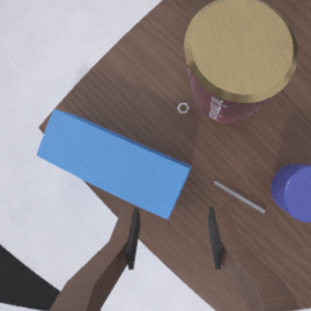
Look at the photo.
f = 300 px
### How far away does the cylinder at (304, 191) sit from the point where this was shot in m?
0.212 meters

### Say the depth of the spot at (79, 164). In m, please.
0.245 meters

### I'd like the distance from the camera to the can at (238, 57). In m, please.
0.150 meters

